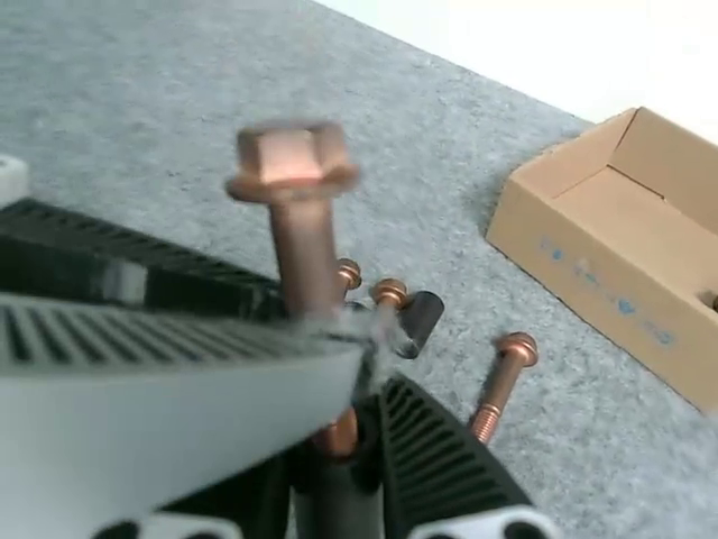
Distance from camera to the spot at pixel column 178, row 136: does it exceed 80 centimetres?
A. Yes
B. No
B
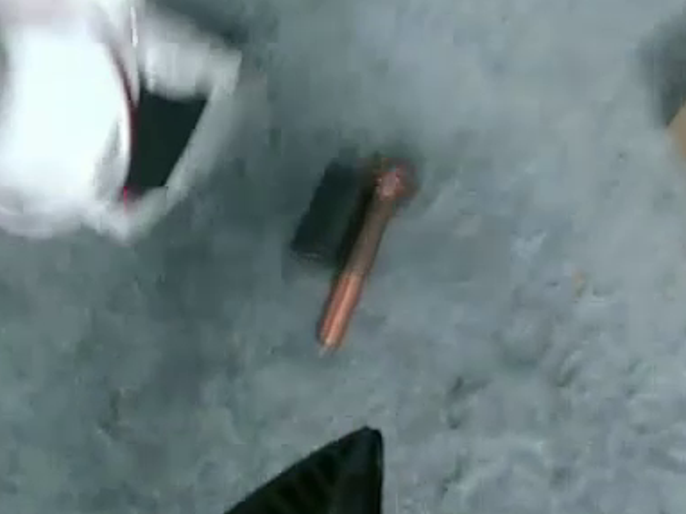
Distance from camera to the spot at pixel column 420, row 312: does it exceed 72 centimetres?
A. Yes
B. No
B
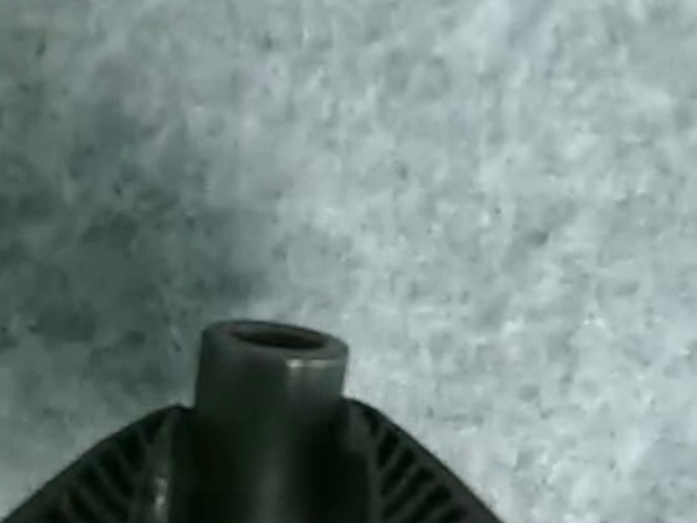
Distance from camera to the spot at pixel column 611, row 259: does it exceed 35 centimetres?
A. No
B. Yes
A
